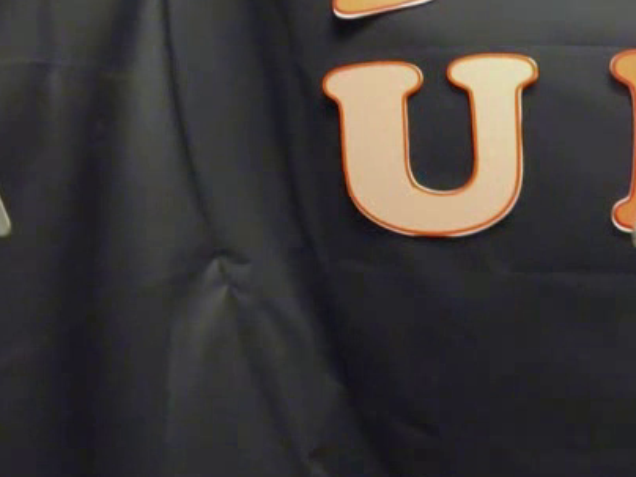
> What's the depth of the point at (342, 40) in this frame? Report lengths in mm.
769 mm.
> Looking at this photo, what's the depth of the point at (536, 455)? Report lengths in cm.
75.8 cm.
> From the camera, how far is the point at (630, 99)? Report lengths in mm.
612 mm.
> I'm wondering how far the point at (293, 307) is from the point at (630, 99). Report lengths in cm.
70.1 cm.
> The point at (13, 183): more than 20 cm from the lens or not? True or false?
True.
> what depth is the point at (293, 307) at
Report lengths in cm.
92.1 cm.
